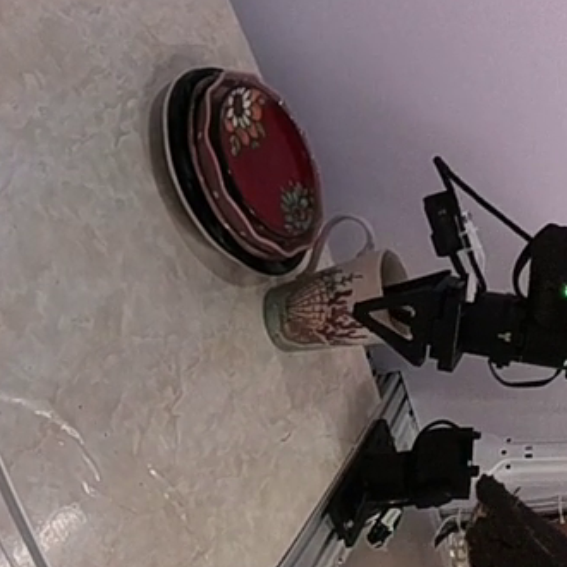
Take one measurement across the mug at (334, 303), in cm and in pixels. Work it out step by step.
Actual span: about 13.4 cm
Opposite edges: (296, 349), (380, 251)
Span in pixels = sqrt((380 - 296)^2 + (349 - 251)^2) = 129 px
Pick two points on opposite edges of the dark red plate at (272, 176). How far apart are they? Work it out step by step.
Actual span: about 17.7 cm
Opposite edges: (246, 75), (288, 243)
Span in pixels = sqrt((288 - 246)^2 + (243 - 75)^2) = 173 px
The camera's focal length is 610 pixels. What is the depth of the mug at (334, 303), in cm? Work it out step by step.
Distance = focal length * actual span / span in pixels = 610 * 13.4 / 129 = 63.4 cm
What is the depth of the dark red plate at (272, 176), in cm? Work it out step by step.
Distance = focal length * actual span / span in pixels = 610 * 17.7 / 173 = 62.4 cm
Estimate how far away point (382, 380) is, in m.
0.870
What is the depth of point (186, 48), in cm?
65.6
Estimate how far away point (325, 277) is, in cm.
59.6
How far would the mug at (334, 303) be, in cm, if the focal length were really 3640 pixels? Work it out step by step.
Distance = focal length * actual span / span in pixels = 3640 * 13.4 / 129 = 378.1 cm
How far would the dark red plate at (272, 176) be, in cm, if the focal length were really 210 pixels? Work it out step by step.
Distance = focal length * actual span / span in pixels = 210 * 17.7 / 173 = 21.5 cm
